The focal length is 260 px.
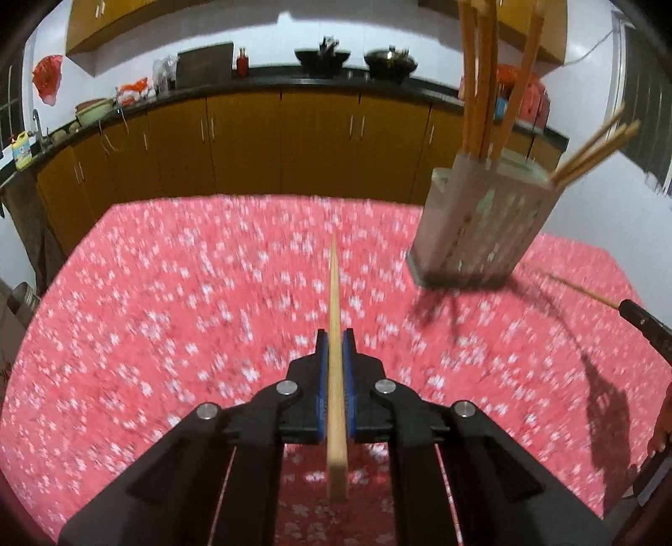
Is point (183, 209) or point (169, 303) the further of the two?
point (183, 209)

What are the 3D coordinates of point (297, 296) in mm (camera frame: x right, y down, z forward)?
(-34, 21, 235)

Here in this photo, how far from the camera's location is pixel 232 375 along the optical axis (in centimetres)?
17.3

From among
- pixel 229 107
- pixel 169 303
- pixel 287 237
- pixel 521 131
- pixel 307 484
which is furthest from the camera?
pixel 521 131

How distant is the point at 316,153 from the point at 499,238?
120.1 centimetres

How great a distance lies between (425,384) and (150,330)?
0.790ft

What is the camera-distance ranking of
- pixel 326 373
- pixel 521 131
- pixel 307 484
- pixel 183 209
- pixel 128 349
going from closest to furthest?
1. pixel 326 373
2. pixel 307 484
3. pixel 128 349
4. pixel 183 209
5. pixel 521 131

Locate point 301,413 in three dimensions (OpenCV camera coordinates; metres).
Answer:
(-0.010, 0.043, 0.072)

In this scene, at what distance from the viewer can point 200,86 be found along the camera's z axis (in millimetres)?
1030

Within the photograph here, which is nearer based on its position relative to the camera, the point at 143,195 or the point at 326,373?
the point at 326,373

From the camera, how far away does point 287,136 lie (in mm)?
1143

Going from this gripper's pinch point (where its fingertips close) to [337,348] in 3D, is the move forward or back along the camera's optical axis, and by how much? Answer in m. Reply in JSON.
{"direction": "back", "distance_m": 0.020}

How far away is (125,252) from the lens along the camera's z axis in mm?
251

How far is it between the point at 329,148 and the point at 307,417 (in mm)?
1332

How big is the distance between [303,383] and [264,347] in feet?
0.394

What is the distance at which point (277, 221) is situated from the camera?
315 millimetres

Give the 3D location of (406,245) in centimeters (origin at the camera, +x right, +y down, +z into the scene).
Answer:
(8.7, -3.5, 30.6)

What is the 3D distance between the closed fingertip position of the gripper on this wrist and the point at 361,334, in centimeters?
8.7

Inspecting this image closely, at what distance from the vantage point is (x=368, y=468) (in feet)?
0.442

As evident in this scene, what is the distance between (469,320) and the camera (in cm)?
23.1

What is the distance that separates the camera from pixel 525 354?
7.93 inches

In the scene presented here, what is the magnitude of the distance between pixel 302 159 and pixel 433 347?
1256mm

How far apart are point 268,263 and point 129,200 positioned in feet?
5.382

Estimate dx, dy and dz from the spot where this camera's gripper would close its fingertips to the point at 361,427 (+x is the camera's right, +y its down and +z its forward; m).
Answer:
(0.008, 0.011, -0.064)

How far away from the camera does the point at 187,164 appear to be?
115.7 cm

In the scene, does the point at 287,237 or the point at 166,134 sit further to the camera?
the point at 166,134

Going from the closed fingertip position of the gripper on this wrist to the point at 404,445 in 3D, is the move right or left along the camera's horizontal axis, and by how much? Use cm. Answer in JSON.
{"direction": "right", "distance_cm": 1.9}
